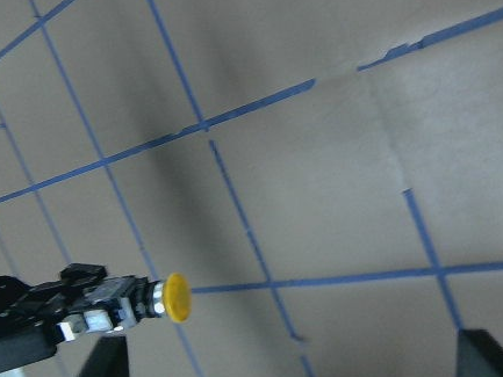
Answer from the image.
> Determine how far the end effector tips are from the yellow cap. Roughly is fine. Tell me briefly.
The gap between the jaw tips and the yellow cap is about 34cm.
